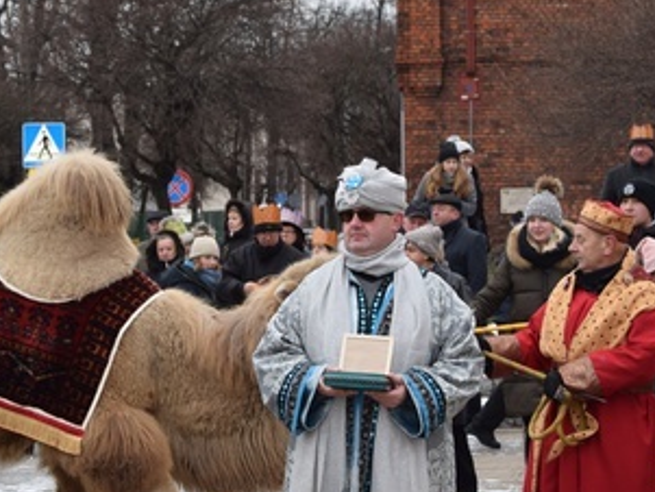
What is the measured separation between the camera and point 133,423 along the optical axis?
9.44 meters

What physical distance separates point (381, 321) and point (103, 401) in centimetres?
240

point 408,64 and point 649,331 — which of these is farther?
point 408,64

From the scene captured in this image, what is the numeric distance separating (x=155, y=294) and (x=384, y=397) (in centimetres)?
282

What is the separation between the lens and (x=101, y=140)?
44.7 m

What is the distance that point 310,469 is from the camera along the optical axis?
7332 mm

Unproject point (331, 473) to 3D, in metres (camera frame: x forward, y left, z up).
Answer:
(7.32, -0.01, -0.72)

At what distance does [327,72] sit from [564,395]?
162 feet

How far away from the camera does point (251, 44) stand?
147 feet

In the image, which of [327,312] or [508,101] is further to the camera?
[508,101]

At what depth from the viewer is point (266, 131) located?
1928 inches

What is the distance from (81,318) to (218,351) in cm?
62

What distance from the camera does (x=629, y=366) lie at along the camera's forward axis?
9.12 metres

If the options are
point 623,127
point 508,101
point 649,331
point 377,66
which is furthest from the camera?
point 377,66

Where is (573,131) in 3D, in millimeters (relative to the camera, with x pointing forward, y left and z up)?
(36666, -3904, 1814)

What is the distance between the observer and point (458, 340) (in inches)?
294

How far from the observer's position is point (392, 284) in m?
7.52

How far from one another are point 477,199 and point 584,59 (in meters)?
17.2

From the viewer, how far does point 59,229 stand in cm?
988

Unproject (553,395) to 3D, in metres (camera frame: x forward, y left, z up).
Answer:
(9.20, -0.90, -0.59)

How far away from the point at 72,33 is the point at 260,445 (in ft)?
118

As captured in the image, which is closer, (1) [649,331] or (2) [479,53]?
(1) [649,331]

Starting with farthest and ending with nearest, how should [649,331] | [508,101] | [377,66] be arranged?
1. [377,66]
2. [508,101]
3. [649,331]
